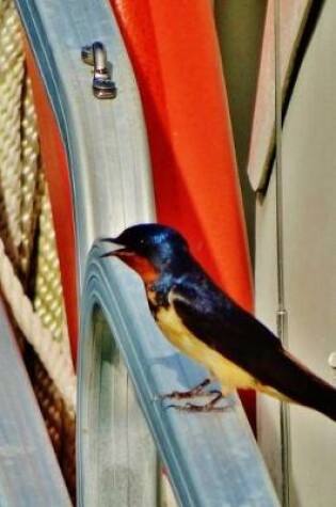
The metal clasp is at a depth of 93 centimetres.
The actual length of the metal clasp is close to 2 centimetres.
